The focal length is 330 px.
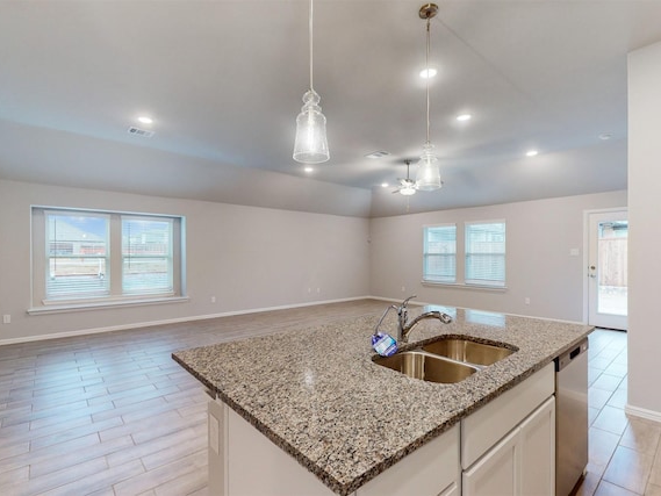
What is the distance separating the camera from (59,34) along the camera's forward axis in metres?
2.28

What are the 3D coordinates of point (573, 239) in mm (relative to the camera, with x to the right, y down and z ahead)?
(4361, -147, 6041)

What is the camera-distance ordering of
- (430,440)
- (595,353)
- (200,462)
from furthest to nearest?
(595,353), (200,462), (430,440)

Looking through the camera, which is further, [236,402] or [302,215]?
[302,215]

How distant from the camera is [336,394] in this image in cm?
111

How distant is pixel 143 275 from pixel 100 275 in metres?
0.68

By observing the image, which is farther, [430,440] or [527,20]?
[527,20]

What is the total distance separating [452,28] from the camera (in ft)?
7.48

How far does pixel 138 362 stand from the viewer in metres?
3.99

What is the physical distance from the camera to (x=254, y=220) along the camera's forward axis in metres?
7.39

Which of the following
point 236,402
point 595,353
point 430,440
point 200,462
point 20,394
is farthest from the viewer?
point 595,353

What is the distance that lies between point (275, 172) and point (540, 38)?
4721mm

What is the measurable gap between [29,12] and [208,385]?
8.53 feet

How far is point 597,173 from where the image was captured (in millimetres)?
5408

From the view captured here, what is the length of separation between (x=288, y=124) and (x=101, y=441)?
345cm

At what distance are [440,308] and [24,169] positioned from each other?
578cm

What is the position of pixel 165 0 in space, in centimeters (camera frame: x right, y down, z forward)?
(-100, -150, 200)

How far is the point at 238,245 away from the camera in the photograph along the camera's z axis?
715cm

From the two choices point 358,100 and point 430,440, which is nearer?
point 430,440

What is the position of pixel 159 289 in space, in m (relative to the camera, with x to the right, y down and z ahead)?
(-3.33, 0.81, 6.43)

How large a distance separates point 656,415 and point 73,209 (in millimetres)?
7525

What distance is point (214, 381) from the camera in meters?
1.23

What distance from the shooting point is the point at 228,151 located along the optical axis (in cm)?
504
